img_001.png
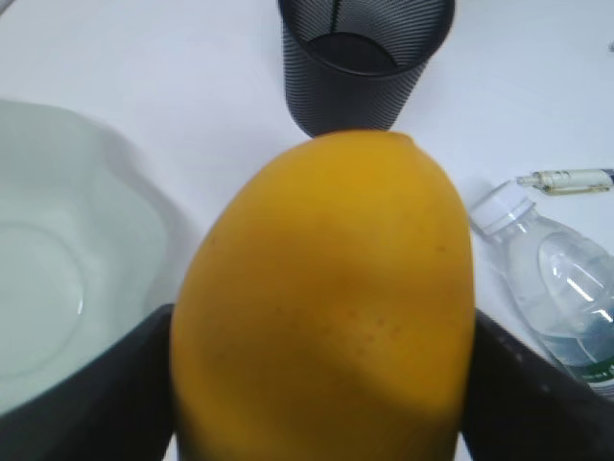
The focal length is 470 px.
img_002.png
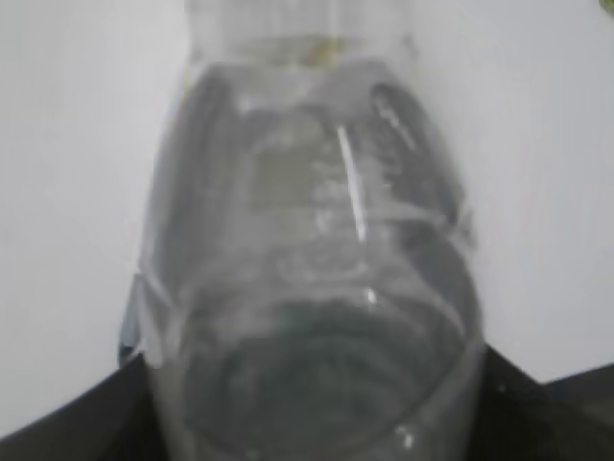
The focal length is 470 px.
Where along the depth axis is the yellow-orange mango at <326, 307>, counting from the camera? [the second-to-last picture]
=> ~7.8 cm
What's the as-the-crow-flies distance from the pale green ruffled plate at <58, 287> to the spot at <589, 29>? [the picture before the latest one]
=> ~38.7 cm
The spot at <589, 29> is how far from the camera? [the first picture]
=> ~33.3 cm
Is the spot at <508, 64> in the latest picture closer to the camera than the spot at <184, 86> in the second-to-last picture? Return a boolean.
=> True
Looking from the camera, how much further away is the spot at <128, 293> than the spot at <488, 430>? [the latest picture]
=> ~17.2 cm
